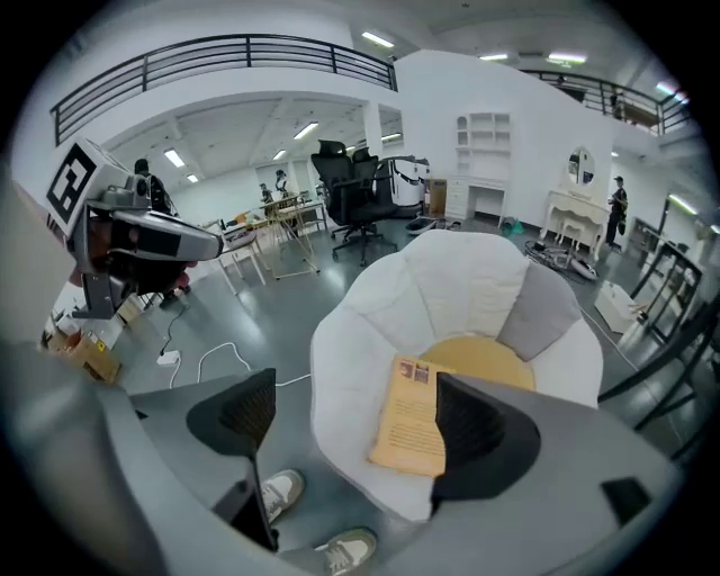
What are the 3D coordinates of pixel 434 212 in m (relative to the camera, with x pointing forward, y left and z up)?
(2.875, -1.467, 1.472)

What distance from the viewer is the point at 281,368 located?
0.747 m

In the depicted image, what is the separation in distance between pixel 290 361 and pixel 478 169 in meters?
3.684

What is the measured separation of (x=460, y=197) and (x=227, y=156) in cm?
614.9

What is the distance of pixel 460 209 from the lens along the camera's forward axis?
245.5 centimetres

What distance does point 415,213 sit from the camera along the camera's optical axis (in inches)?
100.66

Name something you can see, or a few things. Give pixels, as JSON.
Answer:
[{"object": "seat", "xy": [451, 280]}, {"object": "book", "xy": [410, 415]}]

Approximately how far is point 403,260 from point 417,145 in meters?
3.689

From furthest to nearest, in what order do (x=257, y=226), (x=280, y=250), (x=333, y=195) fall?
(x=257, y=226), (x=280, y=250), (x=333, y=195)

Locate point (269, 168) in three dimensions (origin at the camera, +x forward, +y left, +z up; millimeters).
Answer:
(5600, 3574, 4979)

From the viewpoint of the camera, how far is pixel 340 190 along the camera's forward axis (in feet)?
4.163

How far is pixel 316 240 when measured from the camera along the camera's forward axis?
2324mm

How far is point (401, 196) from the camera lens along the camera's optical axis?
2518mm

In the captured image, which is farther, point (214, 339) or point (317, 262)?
point (317, 262)

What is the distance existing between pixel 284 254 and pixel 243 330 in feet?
4.192

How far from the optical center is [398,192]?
250.0 cm

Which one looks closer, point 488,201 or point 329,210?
point 329,210

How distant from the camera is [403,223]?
2469mm
